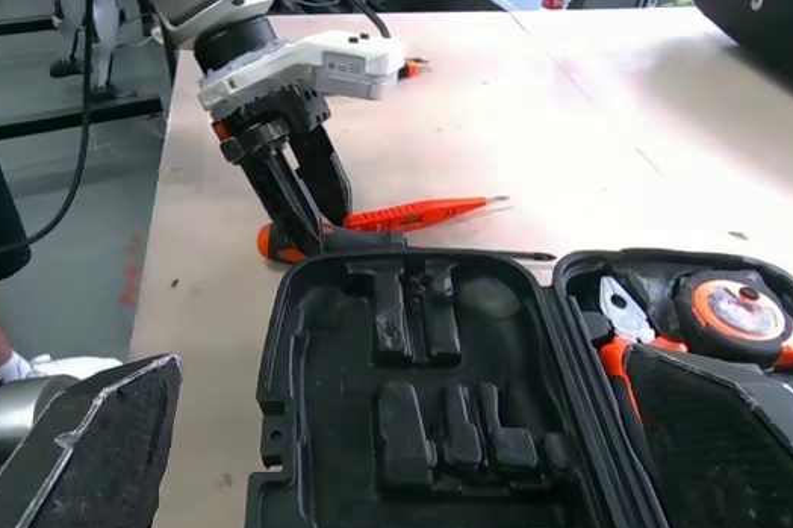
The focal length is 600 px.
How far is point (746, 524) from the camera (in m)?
0.069
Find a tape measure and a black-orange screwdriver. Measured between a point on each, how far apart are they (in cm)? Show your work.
Tape measure: at (734, 321), depth: about 28.9 cm
Black-orange screwdriver: at (415, 215), depth: about 37.8 cm
Gap across the image: about 15.9 cm
Depth gap = 37.8 - 28.9 = 8.9 cm
Total distance = sqrt(gap across the image^2 + depth gap^2) = sqrt(15.9^2 + 8.9^2) = 18.2 cm
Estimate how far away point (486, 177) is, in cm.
41.8
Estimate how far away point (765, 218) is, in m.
0.398
